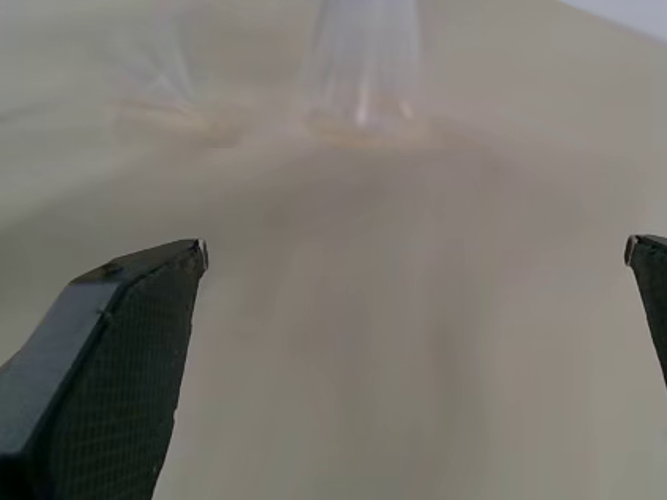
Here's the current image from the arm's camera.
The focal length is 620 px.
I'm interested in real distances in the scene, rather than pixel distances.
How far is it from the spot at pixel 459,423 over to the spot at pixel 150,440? They're about 6.0 inches apart.
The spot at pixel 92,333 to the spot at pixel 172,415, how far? I get 1.0 inches.
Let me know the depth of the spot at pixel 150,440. The depth is 3.2 inches.
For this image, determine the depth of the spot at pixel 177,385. 3.7 inches or so.
